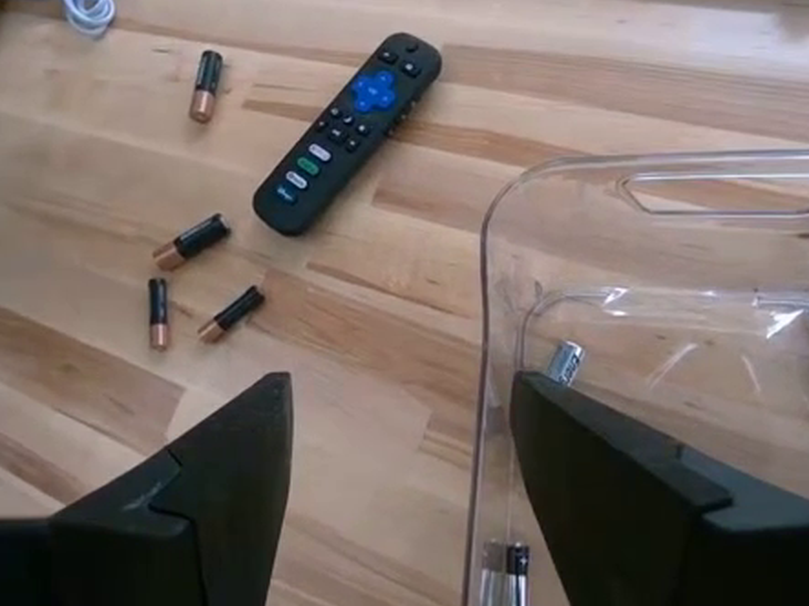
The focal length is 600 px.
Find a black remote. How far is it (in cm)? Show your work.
Position in the image: (373, 103)
Edge pixels: (269, 225), (425, 42)
Size in the image = √((425 - 269)² + (225 - 42)²) = 240 px
Real size ≈ 14.1 cm
Depth = focal length · real size / size in the image = 600 · 14.1 / 240 = 35.2 cm
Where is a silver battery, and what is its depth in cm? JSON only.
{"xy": [568, 355], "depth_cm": 28.6}
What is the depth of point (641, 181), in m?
0.31
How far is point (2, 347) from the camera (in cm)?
38.8
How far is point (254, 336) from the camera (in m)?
0.34
